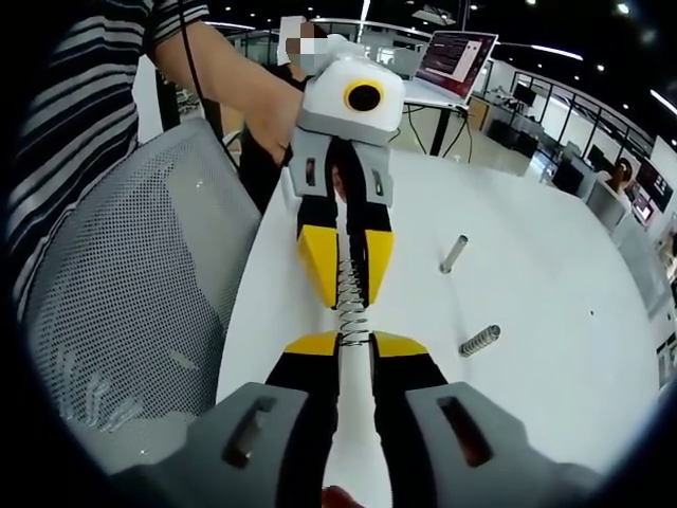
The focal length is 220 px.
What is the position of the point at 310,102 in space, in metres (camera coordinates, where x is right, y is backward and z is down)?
(-0.026, -0.136, -0.101)

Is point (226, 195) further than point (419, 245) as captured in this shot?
No

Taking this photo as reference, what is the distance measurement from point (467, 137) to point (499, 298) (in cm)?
398.1

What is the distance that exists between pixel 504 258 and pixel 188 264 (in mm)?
437

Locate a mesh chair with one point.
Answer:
[127, 286]

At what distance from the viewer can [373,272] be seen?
136 mm

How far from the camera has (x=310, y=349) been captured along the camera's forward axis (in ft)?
0.294

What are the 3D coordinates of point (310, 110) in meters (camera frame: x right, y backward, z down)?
(-0.027, -0.141, -0.096)

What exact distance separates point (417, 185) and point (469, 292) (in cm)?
25.6

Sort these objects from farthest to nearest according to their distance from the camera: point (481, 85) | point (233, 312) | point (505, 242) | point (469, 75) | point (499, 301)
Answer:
point (481, 85) > point (469, 75) > point (505, 242) > point (499, 301) > point (233, 312)

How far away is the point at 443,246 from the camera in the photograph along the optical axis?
31.2 cm

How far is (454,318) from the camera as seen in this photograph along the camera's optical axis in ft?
0.744

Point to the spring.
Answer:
(349, 295)

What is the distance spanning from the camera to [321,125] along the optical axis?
0.153 metres

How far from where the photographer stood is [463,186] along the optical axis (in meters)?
0.465

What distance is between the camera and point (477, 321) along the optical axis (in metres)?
0.224

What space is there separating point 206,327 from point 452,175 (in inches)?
22.68

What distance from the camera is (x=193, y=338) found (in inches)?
6.70

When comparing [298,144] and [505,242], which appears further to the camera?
[505,242]
